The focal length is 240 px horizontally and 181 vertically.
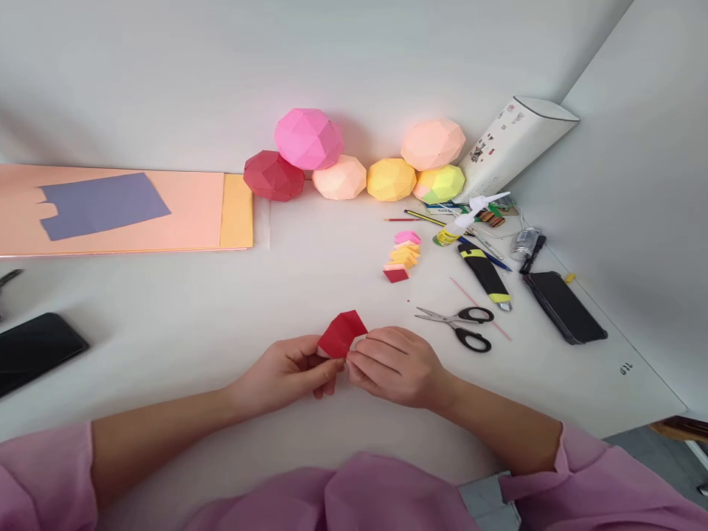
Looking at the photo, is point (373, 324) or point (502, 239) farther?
point (502, 239)

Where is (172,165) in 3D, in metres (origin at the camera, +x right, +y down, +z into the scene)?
(-0.309, -0.225, 0.403)

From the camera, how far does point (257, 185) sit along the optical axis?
36.2cm

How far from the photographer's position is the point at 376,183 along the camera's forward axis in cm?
41.4

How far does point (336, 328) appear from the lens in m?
0.246

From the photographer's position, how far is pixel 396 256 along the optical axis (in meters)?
0.383

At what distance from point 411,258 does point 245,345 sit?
0.284 metres

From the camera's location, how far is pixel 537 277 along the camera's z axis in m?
0.450

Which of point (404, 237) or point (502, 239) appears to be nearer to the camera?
point (404, 237)

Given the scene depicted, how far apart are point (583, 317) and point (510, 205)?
0.332 metres

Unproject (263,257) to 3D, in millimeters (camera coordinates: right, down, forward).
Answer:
(-135, -15, 350)

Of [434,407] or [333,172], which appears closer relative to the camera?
[434,407]

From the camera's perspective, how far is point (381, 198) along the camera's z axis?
42.9 cm

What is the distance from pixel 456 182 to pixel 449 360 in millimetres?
387

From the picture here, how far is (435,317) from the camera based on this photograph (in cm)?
33.9

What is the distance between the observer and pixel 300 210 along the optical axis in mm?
417

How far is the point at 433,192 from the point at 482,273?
21.3cm

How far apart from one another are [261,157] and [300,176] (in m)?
0.063

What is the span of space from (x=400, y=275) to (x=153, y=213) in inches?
15.31

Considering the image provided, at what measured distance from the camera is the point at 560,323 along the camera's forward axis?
0.365 metres

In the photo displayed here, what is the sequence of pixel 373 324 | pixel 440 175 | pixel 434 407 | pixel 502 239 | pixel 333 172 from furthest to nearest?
pixel 502 239 → pixel 440 175 → pixel 333 172 → pixel 373 324 → pixel 434 407

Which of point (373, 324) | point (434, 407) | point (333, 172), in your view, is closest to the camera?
point (434, 407)

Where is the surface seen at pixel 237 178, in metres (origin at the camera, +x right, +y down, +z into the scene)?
(-0.208, -0.204, 0.422)
